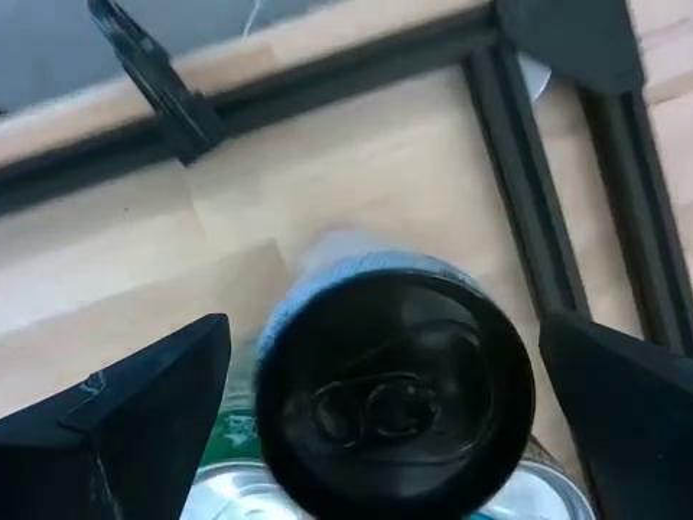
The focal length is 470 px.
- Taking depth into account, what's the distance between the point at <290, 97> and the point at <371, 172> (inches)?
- Roughly 2.1 inches.
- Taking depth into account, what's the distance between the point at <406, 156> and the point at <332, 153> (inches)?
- Roughly 1.4 inches.
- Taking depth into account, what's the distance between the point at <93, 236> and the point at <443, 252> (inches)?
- Roughly 6.9 inches.
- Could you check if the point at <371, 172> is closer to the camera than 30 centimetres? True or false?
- true
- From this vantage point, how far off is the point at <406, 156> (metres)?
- About 0.234 metres.
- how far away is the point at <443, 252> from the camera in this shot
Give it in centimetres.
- Around 24.1 centimetres.
